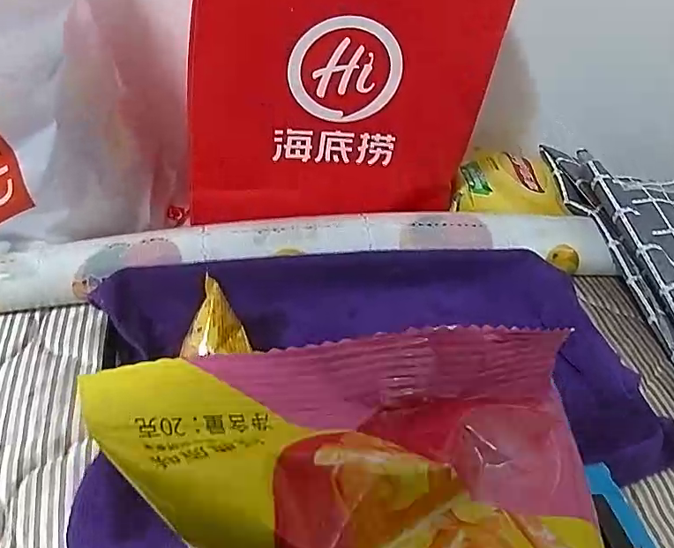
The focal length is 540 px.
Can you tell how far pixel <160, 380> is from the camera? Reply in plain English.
The depth of pixel <160, 380> is 7.6 centimetres.
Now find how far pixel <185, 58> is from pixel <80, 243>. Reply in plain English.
The vector from pixel <80, 243> to pixel <185, 58> has a length of 18.9 centimetres.
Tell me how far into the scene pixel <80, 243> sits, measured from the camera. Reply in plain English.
Looking through the camera, pixel <80, 243> is about 36.5 centimetres away.
